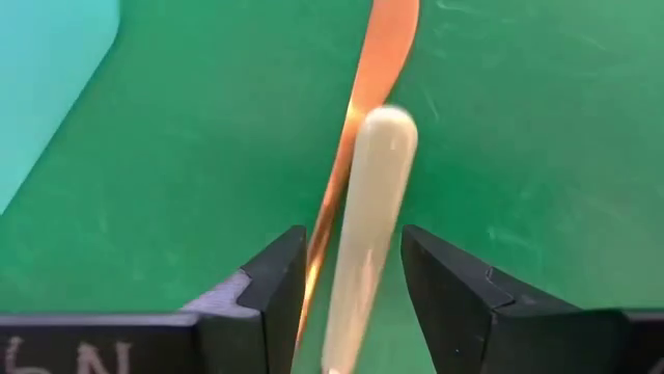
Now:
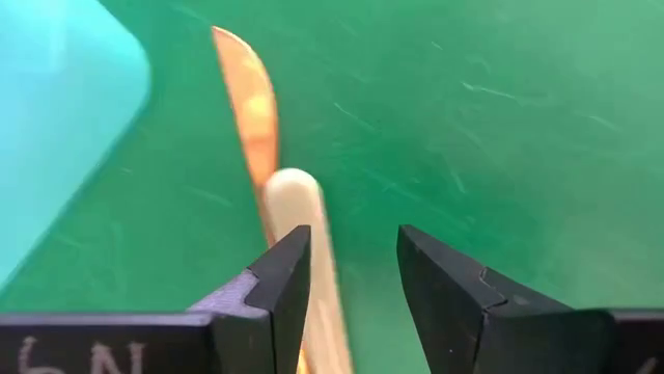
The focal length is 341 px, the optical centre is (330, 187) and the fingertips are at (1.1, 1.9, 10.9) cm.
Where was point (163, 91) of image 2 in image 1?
[132, 24]
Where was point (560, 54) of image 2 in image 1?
out of view
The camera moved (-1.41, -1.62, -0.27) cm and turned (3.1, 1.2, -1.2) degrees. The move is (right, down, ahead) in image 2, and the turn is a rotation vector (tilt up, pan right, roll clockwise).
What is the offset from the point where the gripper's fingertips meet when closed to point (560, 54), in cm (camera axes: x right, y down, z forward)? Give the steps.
Match in image 1: out of view, so can't triangulate
Estimated depth ≈ 10.7 cm
Right of the camera = (x - centre x) * depth / focal length = (560 - 330) * 10.7 / 341 = 7.2 cm
Down from the camera = (y - centre y) * depth / focal length = (54 - 187) * 10.7 / 341 = -4.2 cm
From the fingertips = (right, down, depth) - fingertips = (7.2, -4.2, 10.7) - (1.1, 1.9, 10.9) = (6.1, -6.1, -0.2) cm
Between the fingers? no
